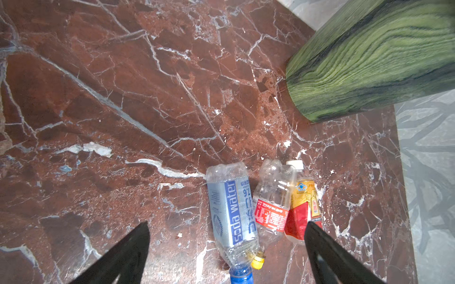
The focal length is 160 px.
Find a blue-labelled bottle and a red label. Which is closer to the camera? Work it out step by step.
Blue-labelled bottle: at (228, 182), depth ≈ 21.6 cm
Red label: at (270, 215), depth ≈ 24.0 cm
Comparison: 21.6 < 24.0
Answer: blue-labelled bottle
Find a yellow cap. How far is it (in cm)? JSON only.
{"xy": [258, 261], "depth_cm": 24.5}
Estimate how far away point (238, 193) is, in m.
0.22
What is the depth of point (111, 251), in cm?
7.1
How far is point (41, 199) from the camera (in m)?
0.18
